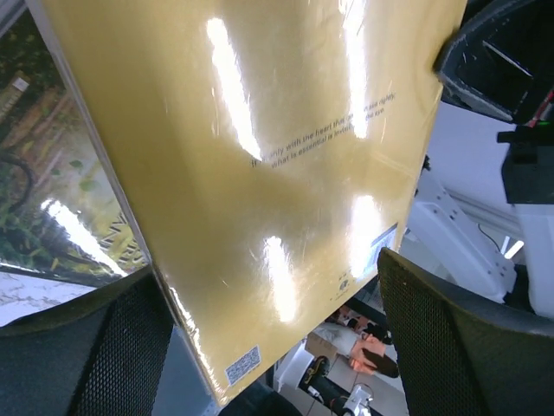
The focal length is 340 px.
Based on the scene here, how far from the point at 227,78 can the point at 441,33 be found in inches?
4.13

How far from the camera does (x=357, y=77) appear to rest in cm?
11.9

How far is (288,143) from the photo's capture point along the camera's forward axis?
0.367 feet

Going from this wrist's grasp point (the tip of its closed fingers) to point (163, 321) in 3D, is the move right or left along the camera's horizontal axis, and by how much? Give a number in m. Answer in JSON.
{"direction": "left", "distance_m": 0.040}

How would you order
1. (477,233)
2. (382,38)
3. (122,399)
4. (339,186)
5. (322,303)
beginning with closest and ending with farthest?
(122,399) → (382,38) → (339,186) → (322,303) → (477,233)

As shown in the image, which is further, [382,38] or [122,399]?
[382,38]

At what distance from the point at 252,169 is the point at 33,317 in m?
0.067

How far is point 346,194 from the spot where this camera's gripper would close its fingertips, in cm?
3.9

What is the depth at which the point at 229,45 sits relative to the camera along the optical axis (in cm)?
8.3

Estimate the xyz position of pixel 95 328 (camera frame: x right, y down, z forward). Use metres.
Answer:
(-0.042, 0.027, 0.076)

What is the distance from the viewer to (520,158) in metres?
0.275

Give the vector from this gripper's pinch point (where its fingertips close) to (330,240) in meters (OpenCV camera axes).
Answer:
(0.024, -0.004, 0.009)

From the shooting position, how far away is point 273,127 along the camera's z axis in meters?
0.105

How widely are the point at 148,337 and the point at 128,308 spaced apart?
18 mm

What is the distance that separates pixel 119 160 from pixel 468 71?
0.522 feet

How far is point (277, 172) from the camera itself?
0.114 metres

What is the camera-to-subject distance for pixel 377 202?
0.174m

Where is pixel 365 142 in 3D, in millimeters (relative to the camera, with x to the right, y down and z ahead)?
(35, -28, 142)

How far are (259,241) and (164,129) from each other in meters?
0.056

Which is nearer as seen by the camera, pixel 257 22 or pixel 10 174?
pixel 257 22

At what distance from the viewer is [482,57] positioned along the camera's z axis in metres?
0.162

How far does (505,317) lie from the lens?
2.75 inches

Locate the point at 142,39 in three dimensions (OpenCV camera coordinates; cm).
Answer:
(-2.9, -3.5, 7.0)

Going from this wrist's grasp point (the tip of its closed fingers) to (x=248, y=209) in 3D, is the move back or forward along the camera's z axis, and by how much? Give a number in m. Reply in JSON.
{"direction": "back", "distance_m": 0.036}

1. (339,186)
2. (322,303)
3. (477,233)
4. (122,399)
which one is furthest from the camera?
(477,233)
